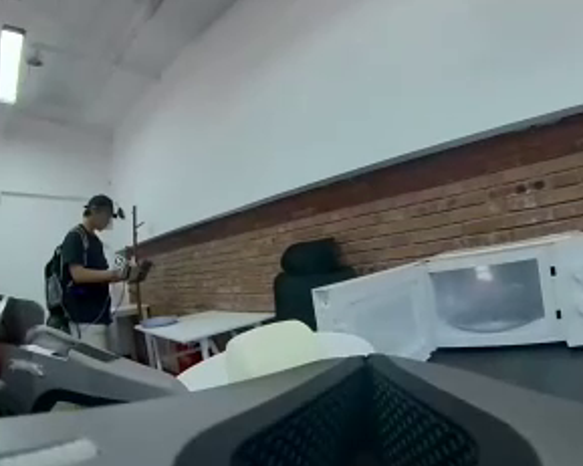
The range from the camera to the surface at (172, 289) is 306.6 centimetres.
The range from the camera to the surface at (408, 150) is 115.0 centimetres.
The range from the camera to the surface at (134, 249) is 354.0 centimetres.
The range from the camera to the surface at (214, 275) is 247.2 centimetres.
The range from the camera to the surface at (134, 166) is 356.4 centimetres.
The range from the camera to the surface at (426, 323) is 72.3 centimetres.
